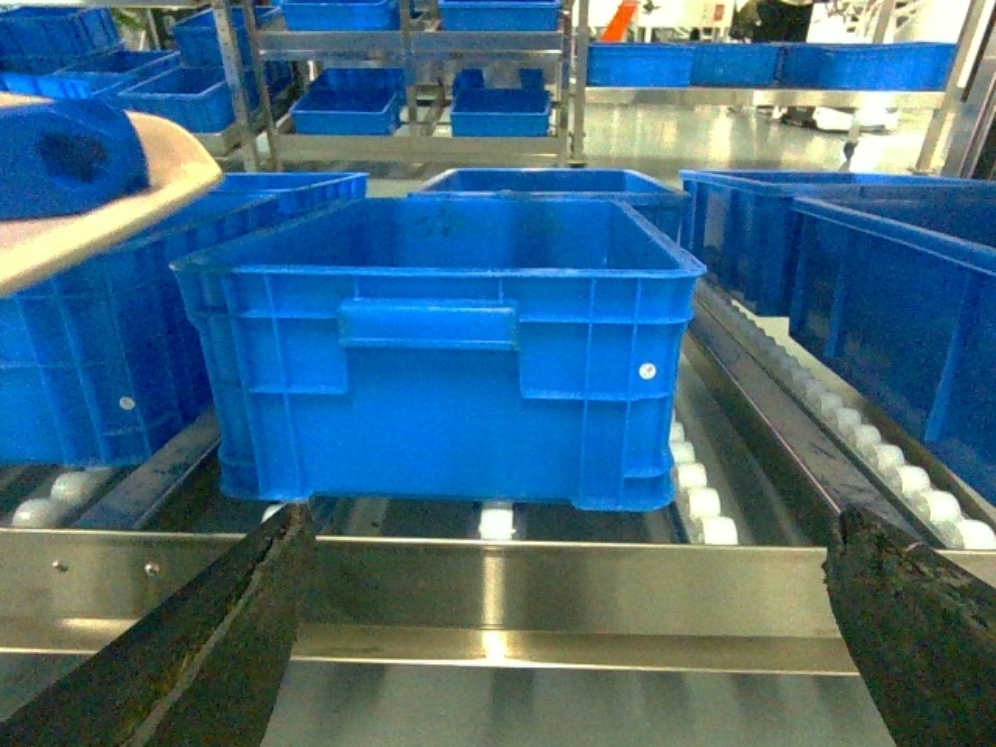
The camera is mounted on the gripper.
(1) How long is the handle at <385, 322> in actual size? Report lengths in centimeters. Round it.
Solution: 10 cm
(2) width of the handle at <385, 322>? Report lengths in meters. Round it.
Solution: 0.03 m
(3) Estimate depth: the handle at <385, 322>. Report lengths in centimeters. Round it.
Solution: 36 cm
